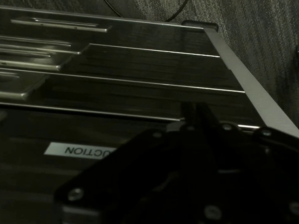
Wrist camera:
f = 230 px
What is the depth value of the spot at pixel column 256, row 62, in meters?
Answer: Roughly 0.960 m
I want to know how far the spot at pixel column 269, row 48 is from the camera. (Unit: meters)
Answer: Roughly 0.927 m
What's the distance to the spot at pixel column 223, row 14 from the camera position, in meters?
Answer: Roughly 0.880 m
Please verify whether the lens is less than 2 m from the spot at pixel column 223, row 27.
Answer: Yes
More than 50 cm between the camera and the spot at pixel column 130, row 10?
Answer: Yes
